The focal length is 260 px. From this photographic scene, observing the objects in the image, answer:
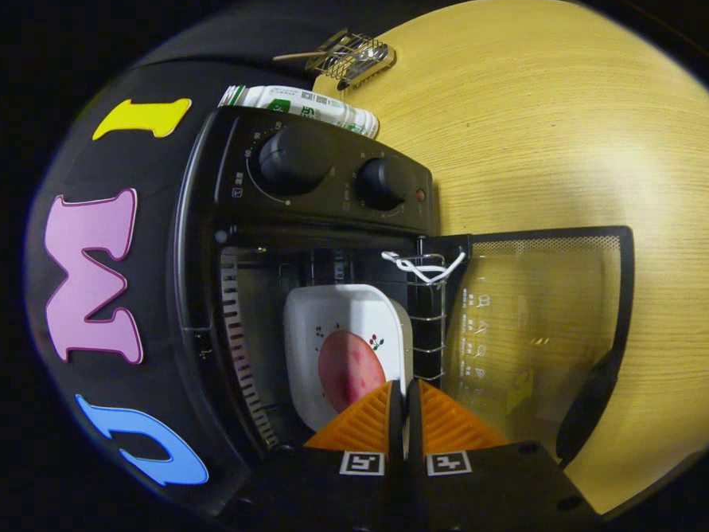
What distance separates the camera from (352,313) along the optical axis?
7.35 inches

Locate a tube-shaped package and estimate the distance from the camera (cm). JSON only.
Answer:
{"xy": [307, 107], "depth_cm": 22.1}

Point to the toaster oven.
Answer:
(307, 276)

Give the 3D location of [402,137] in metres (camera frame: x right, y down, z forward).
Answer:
(0.044, -0.163, 0.252)

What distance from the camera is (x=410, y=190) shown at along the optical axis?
160 millimetres

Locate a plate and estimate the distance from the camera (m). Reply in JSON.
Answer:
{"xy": [340, 332], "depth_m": 0.197}

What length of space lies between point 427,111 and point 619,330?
0.959 ft

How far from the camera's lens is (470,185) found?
7.74 inches

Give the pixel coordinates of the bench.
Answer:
(610, 140)

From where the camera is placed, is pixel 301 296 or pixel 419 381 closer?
pixel 419 381

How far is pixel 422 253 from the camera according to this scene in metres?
0.190

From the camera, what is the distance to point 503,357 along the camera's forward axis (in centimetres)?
17.4

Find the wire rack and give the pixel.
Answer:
[430,299]

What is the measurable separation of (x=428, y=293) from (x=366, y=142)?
0.119 m

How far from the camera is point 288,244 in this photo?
132mm

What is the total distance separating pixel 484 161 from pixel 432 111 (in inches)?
3.81

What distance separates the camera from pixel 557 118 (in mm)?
128

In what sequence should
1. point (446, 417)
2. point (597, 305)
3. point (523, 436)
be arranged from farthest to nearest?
1. point (523, 436)
2. point (597, 305)
3. point (446, 417)

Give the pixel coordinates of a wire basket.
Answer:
(352,57)

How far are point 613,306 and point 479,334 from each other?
114mm

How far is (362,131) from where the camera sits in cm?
27.1

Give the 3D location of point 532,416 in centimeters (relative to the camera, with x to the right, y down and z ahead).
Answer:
(14.3, 14.9, 14.7)

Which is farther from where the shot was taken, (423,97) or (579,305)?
(423,97)
